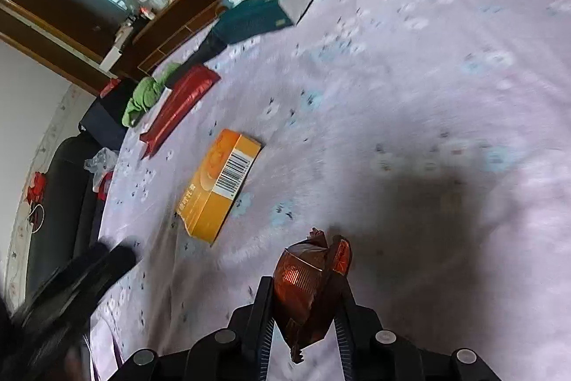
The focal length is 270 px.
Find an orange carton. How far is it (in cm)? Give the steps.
Location: (217, 184)
Endpoints: (189, 236), (242, 133)
Span in the image = √((242 - 189)² + (236 - 133)²) = 116 px
Actual span ≈ 10.3 cm
Depth = focal length × actual span / span in the image = 270 × 10.3 / 116 = 24.0 cm
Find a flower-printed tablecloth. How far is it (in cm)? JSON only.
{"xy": [461, 87], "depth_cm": 16.5}
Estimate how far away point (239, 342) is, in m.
0.073
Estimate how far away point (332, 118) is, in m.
0.218
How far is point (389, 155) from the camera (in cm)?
18.2
